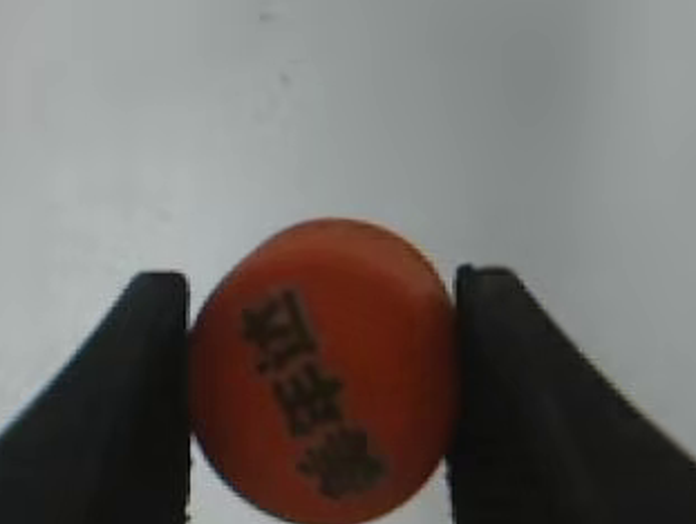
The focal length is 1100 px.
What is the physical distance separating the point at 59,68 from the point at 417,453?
0.234 meters

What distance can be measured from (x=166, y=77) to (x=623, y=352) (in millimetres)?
162

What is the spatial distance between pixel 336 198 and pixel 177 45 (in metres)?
0.065

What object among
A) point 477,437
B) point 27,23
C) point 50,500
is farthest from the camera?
point 27,23

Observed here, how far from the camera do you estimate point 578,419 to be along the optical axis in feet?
0.291

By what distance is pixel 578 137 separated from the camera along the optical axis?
33.3 cm

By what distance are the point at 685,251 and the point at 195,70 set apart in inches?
6.28

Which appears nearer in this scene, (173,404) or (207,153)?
(173,404)

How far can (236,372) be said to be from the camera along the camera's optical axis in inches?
4.32

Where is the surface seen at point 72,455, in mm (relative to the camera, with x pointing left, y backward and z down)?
(21, -84, 14)

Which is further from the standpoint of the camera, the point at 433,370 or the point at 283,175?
the point at 283,175

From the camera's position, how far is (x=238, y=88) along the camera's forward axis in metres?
0.319

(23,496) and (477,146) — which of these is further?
(477,146)

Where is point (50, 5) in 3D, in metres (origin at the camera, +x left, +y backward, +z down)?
(0.086, -0.310, -0.074)

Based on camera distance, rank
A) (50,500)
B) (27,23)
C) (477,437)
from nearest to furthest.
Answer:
1. (50,500)
2. (477,437)
3. (27,23)

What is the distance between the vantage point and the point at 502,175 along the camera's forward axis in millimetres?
332

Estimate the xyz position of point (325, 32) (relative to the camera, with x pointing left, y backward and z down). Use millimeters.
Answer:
(7, -319, -68)

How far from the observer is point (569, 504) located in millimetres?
78

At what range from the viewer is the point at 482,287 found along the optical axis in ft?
0.366

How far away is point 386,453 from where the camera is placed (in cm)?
11.0

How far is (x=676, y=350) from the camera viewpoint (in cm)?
34.7

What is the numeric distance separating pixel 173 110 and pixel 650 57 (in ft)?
0.476

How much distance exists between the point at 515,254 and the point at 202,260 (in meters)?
0.095
